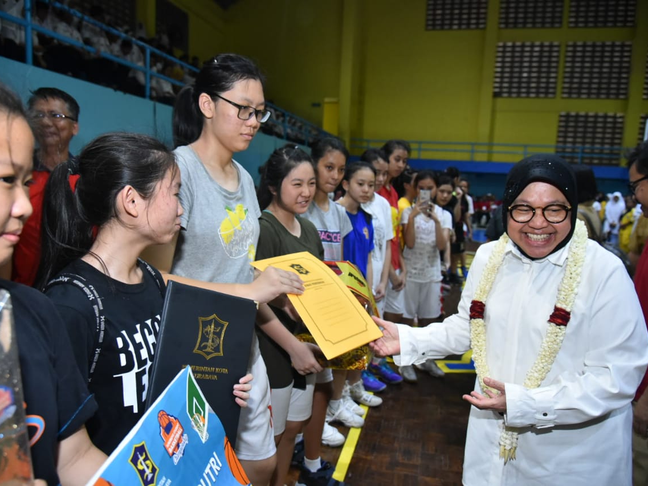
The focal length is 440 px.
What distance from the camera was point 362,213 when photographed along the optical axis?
10.1 feet

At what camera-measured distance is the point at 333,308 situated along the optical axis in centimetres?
148

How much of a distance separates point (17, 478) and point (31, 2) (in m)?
4.30

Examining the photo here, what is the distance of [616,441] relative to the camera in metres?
1.31

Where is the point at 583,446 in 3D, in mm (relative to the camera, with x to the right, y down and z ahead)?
(754, 594, 1306)

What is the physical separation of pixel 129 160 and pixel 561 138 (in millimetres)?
14639

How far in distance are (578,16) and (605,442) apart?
47.9ft

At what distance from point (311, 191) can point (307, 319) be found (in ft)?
2.83

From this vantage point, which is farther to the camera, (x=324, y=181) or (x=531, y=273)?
(x=324, y=181)

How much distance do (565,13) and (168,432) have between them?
15305mm

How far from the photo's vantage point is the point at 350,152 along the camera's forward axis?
537 inches

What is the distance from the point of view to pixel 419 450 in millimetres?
2660

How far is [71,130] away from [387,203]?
2.13m

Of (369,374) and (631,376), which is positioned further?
(369,374)

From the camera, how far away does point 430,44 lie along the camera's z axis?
1352 centimetres

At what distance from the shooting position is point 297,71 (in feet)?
46.0

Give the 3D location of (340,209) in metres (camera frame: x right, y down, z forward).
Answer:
(0.10, -0.21, 2.81)

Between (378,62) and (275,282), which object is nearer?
(275,282)

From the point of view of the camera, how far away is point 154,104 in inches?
209

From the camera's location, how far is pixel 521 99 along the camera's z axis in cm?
1335

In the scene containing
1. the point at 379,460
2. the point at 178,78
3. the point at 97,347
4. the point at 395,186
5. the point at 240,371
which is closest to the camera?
the point at 97,347

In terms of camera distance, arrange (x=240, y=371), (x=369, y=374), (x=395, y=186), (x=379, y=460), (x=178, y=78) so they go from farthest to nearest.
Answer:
(x=178, y=78) → (x=395, y=186) → (x=369, y=374) → (x=379, y=460) → (x=240, y=371)

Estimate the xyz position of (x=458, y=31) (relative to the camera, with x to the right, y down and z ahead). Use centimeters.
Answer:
(401, -634, 1331)
